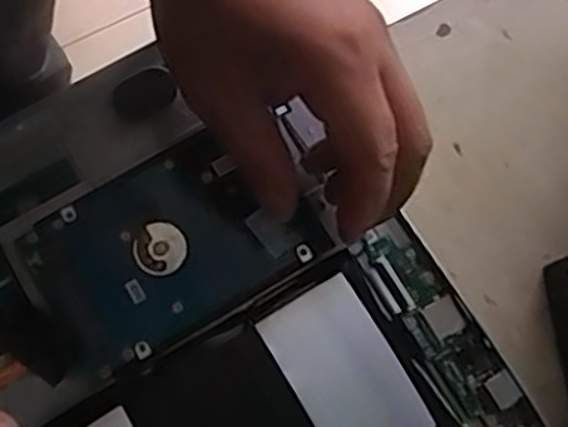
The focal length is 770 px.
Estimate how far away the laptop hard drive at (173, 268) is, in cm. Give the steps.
Edge pixels: (62, 338), (322, 200)
Physical span: about 12.2 cm
Span in pixels = sqrt((322 - 62)^2 + (338 - 200)^2) = 294 px
Depth = focal length * physical span / span in pixels = 770 * 12.2 / 294 = 32.0 cm
